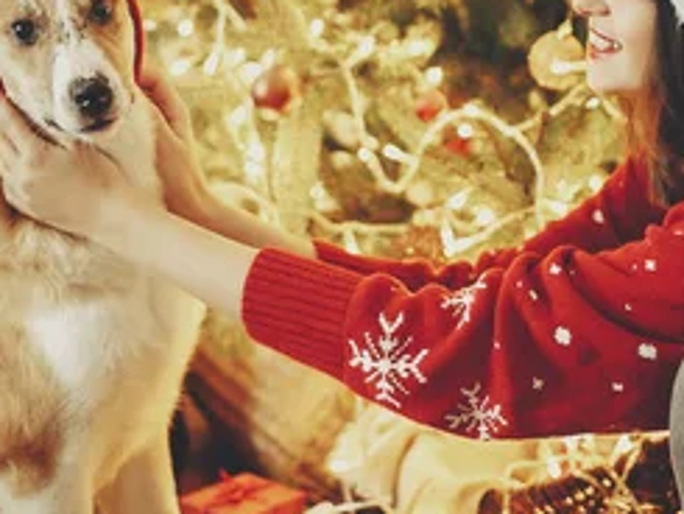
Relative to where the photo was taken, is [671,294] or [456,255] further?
[456,255]

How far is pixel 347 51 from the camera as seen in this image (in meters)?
2.31

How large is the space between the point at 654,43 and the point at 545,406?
385 mm

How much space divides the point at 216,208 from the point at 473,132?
2.03 feet

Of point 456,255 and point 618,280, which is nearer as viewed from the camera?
point 618,280

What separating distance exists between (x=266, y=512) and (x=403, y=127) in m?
0.64

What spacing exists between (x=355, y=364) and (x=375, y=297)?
70mm

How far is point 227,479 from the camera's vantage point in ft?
8.33

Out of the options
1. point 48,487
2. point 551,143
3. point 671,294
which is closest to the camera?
point 671,294

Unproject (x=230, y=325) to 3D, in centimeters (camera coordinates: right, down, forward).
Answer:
(-18, 11, 247)

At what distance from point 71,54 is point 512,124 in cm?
93

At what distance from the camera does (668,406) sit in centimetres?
150

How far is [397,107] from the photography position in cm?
232

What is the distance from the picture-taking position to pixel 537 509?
2.24 m

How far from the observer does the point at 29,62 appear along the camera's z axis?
1619mm

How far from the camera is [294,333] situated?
5.05ft

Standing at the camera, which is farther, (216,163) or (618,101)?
(216,163)

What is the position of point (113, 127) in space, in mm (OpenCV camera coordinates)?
(-238, -135, 1604)

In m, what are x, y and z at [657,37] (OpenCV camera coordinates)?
(0.32, -0.22, 1.53)

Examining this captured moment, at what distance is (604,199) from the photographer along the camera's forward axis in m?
1.82

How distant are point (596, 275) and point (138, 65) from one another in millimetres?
582

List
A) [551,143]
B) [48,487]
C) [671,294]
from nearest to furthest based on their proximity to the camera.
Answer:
[671,294]
[48,487]
[551,143]

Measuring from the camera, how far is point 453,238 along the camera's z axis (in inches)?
91.5
